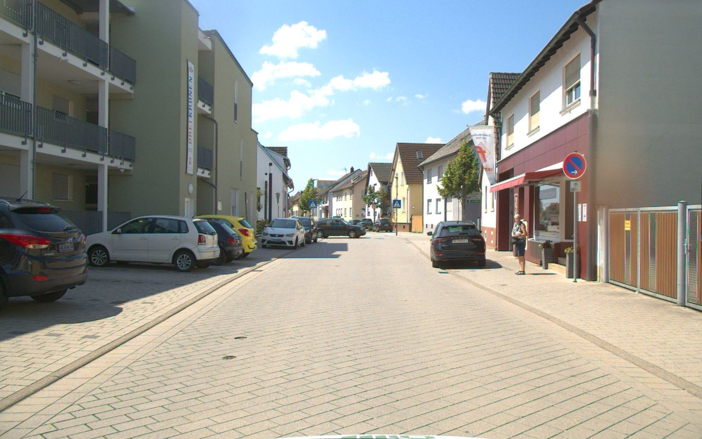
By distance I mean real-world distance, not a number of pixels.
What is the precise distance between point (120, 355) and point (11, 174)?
1589 cm

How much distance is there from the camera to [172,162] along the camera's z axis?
24809 millimetres

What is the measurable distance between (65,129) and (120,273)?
7.11 meters

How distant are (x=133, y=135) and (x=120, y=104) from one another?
53.1 inches

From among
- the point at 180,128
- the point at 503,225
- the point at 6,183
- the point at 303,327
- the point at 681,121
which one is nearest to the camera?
the point at 303,327

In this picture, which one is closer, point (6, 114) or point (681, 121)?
point (681, 121)

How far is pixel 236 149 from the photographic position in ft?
110

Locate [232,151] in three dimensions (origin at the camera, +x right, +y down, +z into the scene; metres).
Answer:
(-6.91, -3.40, 32.76)

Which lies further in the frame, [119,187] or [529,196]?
[119,187]

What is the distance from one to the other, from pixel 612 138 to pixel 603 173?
0.85 metres

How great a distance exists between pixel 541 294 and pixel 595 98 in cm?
562

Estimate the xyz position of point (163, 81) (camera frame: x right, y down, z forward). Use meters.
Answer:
(-8.10, -5.38, 24.84)

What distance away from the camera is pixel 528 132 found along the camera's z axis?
2262 cm

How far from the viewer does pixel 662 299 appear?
11085 mm

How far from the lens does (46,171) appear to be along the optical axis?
2250 cm

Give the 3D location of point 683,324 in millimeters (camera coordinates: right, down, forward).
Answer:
(4676, 1482, 8459)

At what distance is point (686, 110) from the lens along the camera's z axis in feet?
47.4

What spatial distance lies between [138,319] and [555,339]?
588cm

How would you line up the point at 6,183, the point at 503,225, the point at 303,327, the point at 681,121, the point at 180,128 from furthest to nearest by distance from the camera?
the point at 503,225, the point at 180,128, the point at 6,183, the point at 681,121, the point at 303,327

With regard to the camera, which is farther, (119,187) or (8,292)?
(119,187)

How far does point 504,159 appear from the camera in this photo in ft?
87.4

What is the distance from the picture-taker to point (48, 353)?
6.47 metres

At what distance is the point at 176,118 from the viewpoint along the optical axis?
24804 millimetres
